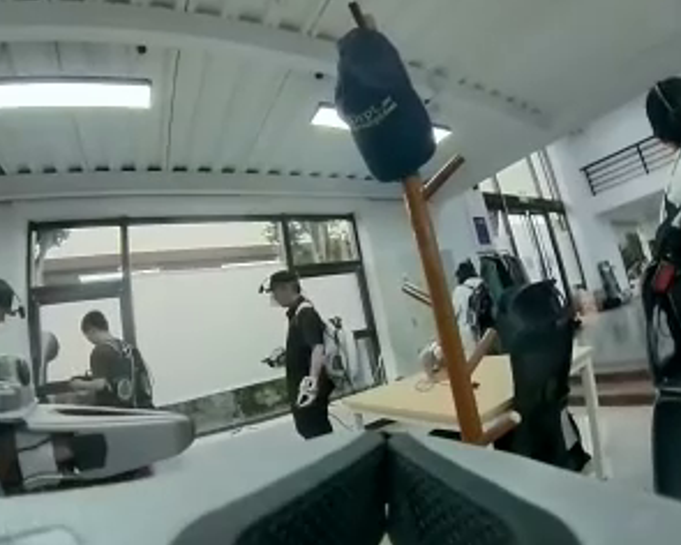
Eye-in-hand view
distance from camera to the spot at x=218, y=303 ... 356 centimeters
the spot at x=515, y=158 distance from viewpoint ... 347 centimeters
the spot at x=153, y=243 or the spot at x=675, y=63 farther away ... the spot at x=153, y=243
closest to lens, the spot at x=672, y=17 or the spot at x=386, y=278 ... the spot at x=672, y=17
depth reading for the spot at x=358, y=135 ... 52 centimeters
